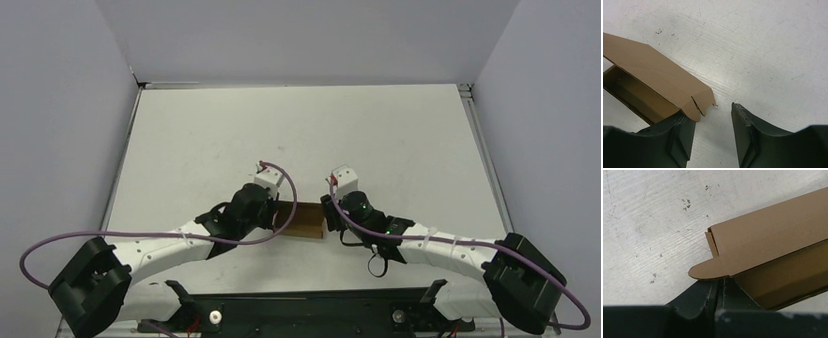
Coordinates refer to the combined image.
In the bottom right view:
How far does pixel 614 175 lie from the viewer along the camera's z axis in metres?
0.216

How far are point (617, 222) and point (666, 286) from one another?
7.8 cm

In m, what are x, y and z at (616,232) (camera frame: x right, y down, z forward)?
(-0.095, -0.021, 0.215)

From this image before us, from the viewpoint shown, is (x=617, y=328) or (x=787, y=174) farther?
(x=787, y=174)

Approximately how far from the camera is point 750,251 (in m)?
0.113

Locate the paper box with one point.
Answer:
(796, 226)

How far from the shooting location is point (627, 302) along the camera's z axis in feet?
0.702

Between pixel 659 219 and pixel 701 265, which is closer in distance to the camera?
pixel 701 265

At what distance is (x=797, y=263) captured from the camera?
19.7cm

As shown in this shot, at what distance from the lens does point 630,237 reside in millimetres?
215

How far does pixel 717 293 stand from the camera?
9.3cm

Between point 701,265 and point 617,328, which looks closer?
point 617,328

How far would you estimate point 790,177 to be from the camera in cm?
21.7

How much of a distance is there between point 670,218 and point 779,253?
0.138m

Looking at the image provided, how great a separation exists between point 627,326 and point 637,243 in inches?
7.61

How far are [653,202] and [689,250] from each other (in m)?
0.058

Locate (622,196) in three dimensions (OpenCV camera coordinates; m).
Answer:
(-0.090, -0.056, 0.216)

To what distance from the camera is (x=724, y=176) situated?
217 mm
